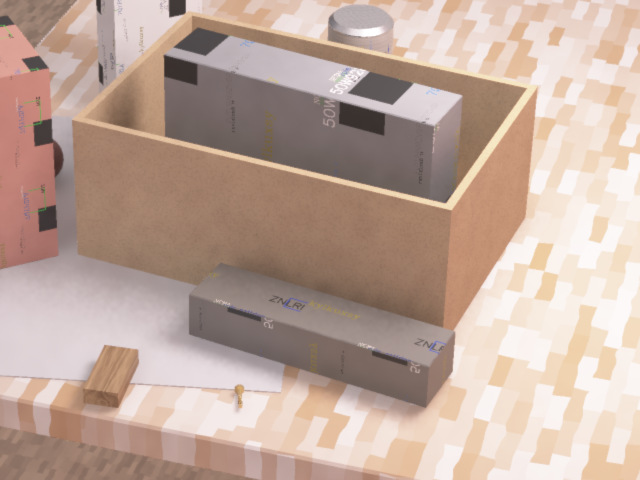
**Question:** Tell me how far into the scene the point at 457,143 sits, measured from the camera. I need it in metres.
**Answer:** 1.53 m

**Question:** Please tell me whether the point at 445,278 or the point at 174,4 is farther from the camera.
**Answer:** The point at 174,4

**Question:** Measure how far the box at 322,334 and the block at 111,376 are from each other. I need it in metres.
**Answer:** 0.15 m

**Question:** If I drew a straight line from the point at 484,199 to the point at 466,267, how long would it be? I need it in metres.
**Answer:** 0.05 m

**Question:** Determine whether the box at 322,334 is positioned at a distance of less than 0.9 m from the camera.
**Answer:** No

